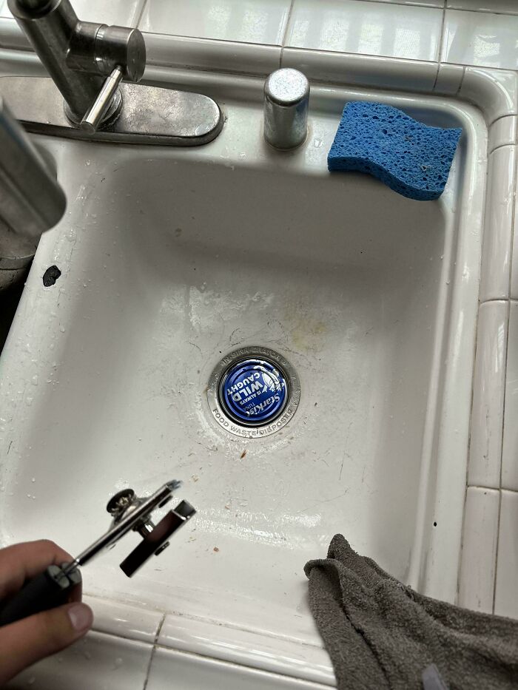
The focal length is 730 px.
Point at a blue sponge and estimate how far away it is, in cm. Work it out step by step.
Location: (394, 149)
Opposite edges: (339, 129), (448, 169)
Size in the image = √((448 - 339)² + (169 - 129)²) = 116 px
Real size ≈ 11.6 cm
Distance from the camera = focal length · real size / size in the image = 730 · 11.6 / 116 = 73.0 cm
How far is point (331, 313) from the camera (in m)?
0.836
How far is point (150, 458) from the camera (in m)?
0.771
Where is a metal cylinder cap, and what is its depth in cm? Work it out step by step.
Location: (286, 108)
Opposite edges: (284, 149), (288, 67)
Size in the image = √((288 - 284)² + (149 - 67)²) = 82 px
Real size ≈ 7.8 cm
Distance from the camera = focal length · real size / size in the image = 730 · 7.8 / 82 = 69.4 cm
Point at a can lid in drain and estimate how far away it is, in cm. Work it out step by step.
Location: (254, 391)
Opposite edges: (220, 394), (287, 388)
Size in the image = √((287 - 220)² + (394 - 388)²) = 67 px
Real size ≈ 7.6 cm
Distance from the camera = focal length · real size / size in the image = 730 · 7.6 / 67 = 82.8 cm
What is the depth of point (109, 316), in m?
0.779
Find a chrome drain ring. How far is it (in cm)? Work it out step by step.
Location: (253, 392)
Opposite edges: (213, 416), (293, 368)
Size in the image = √((293 - 213)² + (416 - 368)²) = 93 px
Real size ≈ 10.5 cm
Distance from the camera = focal length · real size / size in the image = 730 · 10.5 / 93 = 82.4 cm
